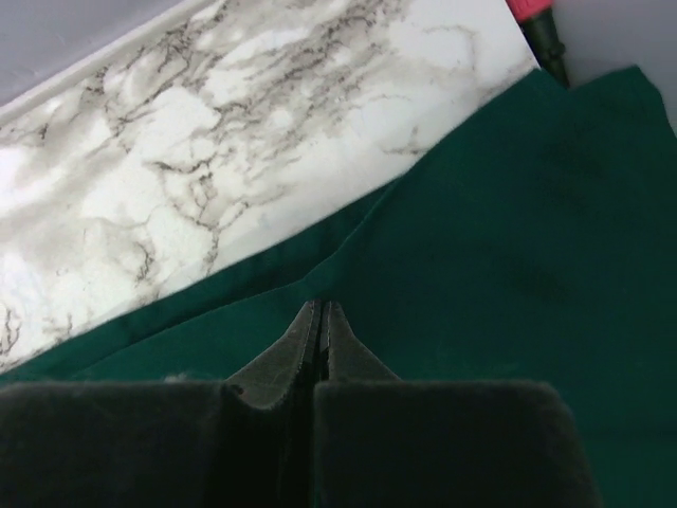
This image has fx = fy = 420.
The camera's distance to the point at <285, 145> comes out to 19.9 cm.
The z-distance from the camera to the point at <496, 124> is 19.1 cm.
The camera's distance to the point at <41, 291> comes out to 20.7 cm.
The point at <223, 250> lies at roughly 20.2 cm from the camera.
